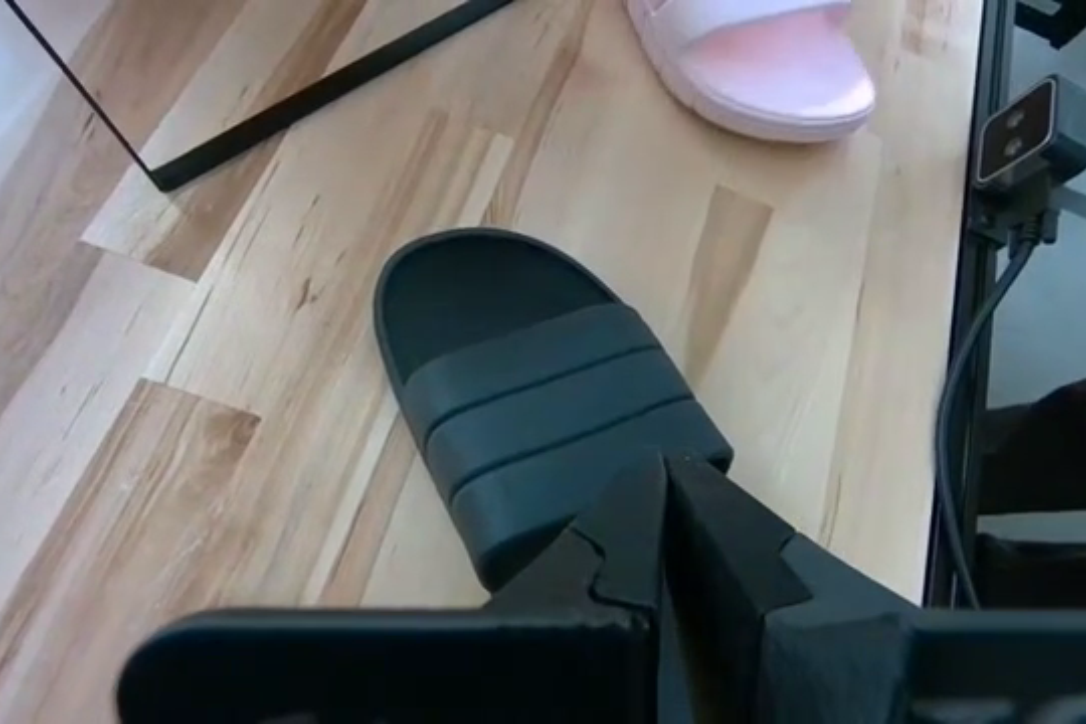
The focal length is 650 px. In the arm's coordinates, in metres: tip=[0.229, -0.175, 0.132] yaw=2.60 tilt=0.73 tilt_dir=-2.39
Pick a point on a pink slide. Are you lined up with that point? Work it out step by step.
Pink slide: pixel (755, 59)
Going straight down, the gripper lands at: (550, 547)
Offset right in the picture ≈ 0.091 m
Offset up in the picture ≈ 0.233 m
Picture right, in the arm's axes = (cos(yaw), sin(yaw)) = (cos(2.60), sin(2.60)) = (-0.857, 0.516)
Picture up, in the arm's axes = (-sin(yaw), cos(yaw)) = (-0.516, -0.857)
Move = offset right × picture right + offset up × picture up = 0.091 × (-0.857, 0.516) + 0.233 × (-0.516, -0.857) = (-0.198, -0.153) m
New position = tip + move = (0.229, -0.175) + (-0.198, -0.153) = (0.031, -0.328) m
Length of the move = √((-0.198)² + (-0.153)²) = 0.250 m
Lined up (within 0.02 m)? 0.250 ≥ 0.02, so no
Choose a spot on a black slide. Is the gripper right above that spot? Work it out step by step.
Black slide: pixel (544, 395)
Going straight down, the gripper lands at: (550, 547)
Offset right in the picture ≈ -0.011 m
Offset up in the picture ≈ 0.043 m
Picture right, in the arm's axes = (cos(yaw), sin(yaw)) = (cos(2.60), sin(2.60)) = (-0.857, 0.516)
Picture up, in the arm's axes = (-sin(yaw), cos(yaw)) = (-0.516, -0.857)
Move = offset right × picture right + offset up × picture up = -0.011 × (-0.857, 0.516) + 0.043 × (-0.516, -0.857) = (-0.013, -0.043) m
New position = tip + move = (0.229, -0.175) + (-0.013, -0.043) = (0.216, -0.218) m
Length of the move = √((-0.013)² + (-0.043)²) = 0.045 m
Lined up (within 0.02 m)? 0.045 ≥ 0.02, so no
